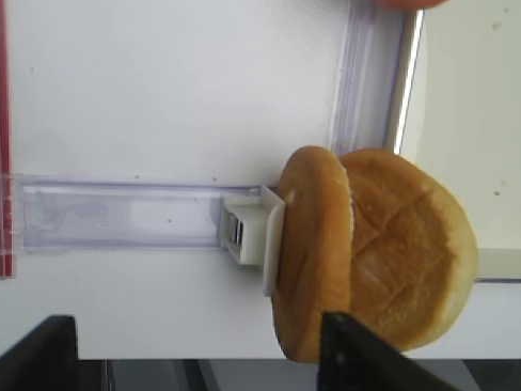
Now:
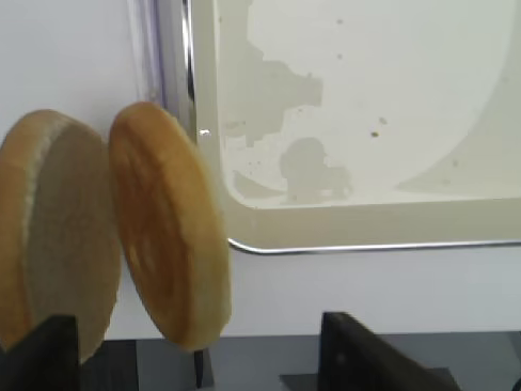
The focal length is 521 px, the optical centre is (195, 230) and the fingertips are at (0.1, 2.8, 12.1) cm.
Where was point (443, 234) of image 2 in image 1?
out of view
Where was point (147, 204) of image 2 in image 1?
[388, 226]
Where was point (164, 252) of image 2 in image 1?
[405, 264]
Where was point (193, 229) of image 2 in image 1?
[459, 242]
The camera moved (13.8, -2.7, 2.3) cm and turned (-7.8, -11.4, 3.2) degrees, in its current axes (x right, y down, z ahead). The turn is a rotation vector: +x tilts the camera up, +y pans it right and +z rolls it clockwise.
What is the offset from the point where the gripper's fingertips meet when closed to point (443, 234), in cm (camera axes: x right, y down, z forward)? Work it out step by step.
Same point in image 1: out of view, so can't triangulate
Estimated depth ≈ 21.4 cm
Right of the camera = (x - centre x) * depth / focal length = (443 - 195) * 21.4 / 521 = 10.2 cm
Down from the camera = (y - centre y) * depth / focal length = (234 - 230) * 21.4 / 521 = 0.2 cm
Offset = (right, down, depth) - fingertips = (10.2, 0.2, 21.4) - (0.1, 2.8, 12.1) = (10.1, -2.6, 9.3) cm
Between the fingers? no
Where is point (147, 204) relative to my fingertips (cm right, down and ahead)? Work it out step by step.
Same point in image 1: (388, 226)
Lens distortion: small
Without the rotation = (388, 226) rotated by (7.8, 11.4, -3.2) degrees = (518, 135)
Disparity in x = 518 - 147 = 371 px
Pixels from centre = 518 - 195 = 323 px
Depth = (focal length * move right - pixels from centre * move ahead) / disparity = (521 * 13.8 - 323 * 2.3) / 371 = (7189.8 - 742.9) / 371 = 6446.9 / 371 = 17.4 cm
Right of the camera = (x - centre x) * depth / focal length = (147 - 195) * 17.4 / 521 = -1.6 cm
Down from the camera = (y - centre y) * depth / focal length = (204 - 230) * 17.4 / 521 = -0.9 cm
Offset = (right, down, depth) - fingertips = (-1.6, -0.9, 17.4) - (0.1, 2.8, 12.1) = (-1.7, -3.7, 5.3) cm
Between the fingers? no
